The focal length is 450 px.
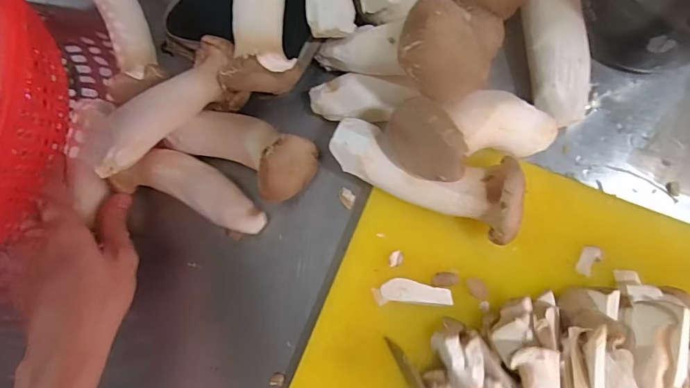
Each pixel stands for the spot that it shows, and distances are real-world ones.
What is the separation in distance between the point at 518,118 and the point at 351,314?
0.184 m

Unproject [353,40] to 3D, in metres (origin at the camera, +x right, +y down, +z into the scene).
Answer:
(0.006, -0.112, 0.325)

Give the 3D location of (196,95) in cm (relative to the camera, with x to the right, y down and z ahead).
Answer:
(-11.5, -7.6, 34.4)

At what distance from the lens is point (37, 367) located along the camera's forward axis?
0.290 meters

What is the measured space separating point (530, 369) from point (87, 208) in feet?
1.122

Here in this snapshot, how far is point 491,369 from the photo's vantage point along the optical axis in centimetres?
29.5

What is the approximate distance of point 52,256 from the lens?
294 mm

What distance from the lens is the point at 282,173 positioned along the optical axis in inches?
13.30

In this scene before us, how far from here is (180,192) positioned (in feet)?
1.140

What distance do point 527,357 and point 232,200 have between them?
0.236 m

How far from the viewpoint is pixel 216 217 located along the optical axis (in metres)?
0.346

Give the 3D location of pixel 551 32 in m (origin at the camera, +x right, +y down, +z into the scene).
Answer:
(0.149, -0.117, 0.322)

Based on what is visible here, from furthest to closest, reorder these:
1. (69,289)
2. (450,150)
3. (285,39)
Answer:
(285,39), (69,289), (450,150)

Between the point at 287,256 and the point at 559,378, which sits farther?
the point at 287,256

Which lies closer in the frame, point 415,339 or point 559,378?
point 559,378

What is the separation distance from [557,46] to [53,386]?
1.349 feet

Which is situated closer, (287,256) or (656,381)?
(656,381)

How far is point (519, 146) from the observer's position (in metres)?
0.312

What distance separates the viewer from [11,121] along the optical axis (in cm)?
29.0

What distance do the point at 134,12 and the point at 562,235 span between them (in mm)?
393

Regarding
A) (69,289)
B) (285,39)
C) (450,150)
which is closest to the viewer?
(450,150)

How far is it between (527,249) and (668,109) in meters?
0.153

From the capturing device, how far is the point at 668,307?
27.3 cm
